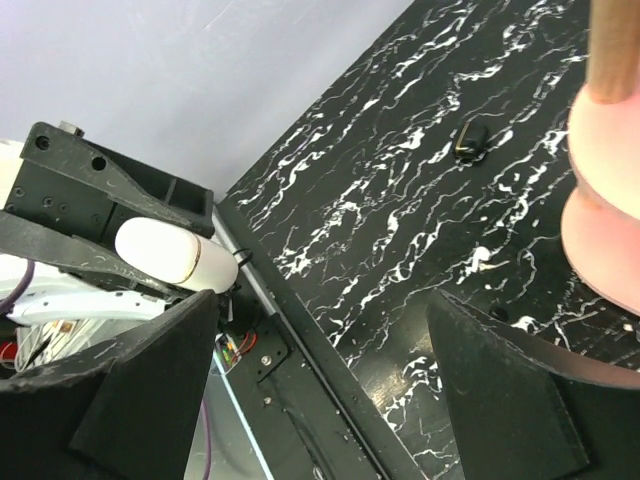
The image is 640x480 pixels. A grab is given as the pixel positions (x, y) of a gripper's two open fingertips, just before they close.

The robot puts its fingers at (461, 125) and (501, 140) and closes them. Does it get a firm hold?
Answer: Yes

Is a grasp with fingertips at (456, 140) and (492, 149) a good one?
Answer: Yes

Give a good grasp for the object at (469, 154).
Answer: [[454, 139], [494, 149]]

